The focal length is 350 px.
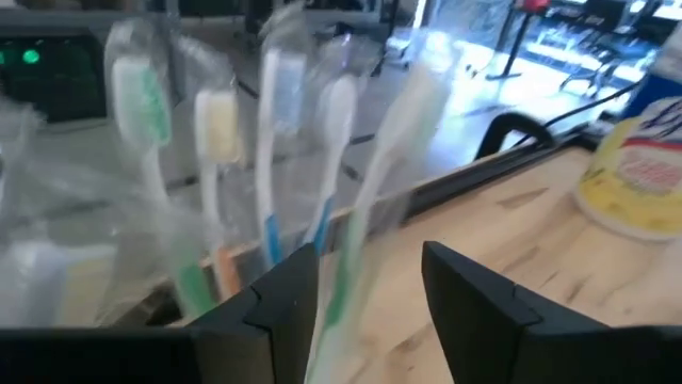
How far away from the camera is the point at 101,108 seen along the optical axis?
2366 millimetres

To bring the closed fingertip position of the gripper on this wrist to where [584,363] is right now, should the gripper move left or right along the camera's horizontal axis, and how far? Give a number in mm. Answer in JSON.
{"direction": "right", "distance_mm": 22}

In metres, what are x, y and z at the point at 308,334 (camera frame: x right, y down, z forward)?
(-0.009, 0.034, 0.085)

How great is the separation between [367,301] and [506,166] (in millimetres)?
305

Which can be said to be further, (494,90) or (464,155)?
(494,90)

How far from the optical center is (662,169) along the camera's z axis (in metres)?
0.341

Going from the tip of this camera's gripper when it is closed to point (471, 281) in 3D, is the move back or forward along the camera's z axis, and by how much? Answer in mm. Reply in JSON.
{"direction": "back", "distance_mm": 33}

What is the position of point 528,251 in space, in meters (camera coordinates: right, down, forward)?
(0.182, 0.055, 0.338)

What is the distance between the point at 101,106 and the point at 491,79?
13.192ft

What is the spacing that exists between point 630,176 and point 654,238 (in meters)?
0.078

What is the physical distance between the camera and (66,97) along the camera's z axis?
2217 millimetres

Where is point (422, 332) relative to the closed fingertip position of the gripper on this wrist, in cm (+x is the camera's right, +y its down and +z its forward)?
(4.7, 8.0, 13.8)

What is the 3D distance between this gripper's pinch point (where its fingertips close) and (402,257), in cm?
20.6

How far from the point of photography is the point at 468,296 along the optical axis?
0.076 metres

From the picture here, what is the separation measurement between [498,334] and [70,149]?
8.149ft

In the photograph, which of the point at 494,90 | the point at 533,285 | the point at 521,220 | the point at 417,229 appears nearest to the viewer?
the point at 533,285

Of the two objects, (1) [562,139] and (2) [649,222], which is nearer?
(2) [649,222]

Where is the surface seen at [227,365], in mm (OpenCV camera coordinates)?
(-13, 20, 40)

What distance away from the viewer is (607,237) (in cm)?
37.4

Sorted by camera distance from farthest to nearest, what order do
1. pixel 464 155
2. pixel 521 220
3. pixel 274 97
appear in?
pixel 464 155
pixel 521 220
pixel 274 97

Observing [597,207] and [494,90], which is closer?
[597,207]

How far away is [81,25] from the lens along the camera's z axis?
2206 mm

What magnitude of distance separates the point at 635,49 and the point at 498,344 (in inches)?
176.12

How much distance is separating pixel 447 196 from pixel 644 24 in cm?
414.4

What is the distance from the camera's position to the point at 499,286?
0.074 m

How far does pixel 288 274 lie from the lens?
80 mm

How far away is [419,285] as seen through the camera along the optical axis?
11.20 inches
